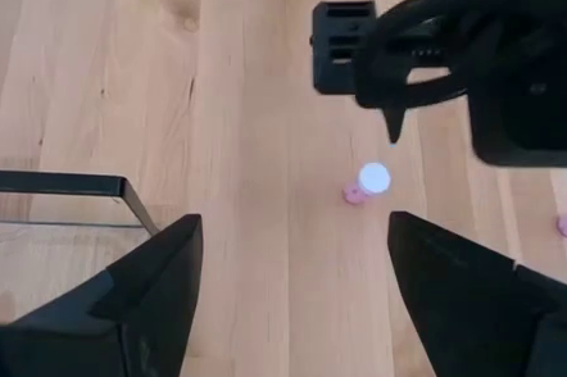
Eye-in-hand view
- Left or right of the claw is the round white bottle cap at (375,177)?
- right
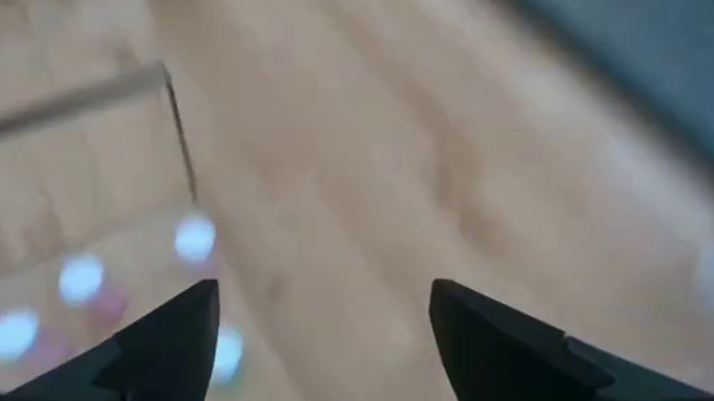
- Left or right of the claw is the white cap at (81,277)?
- left
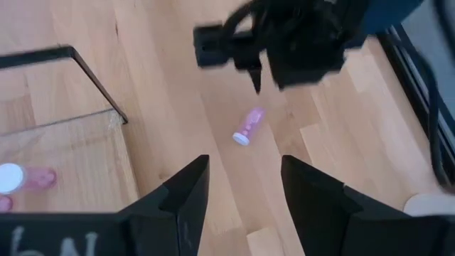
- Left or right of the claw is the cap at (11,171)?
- left
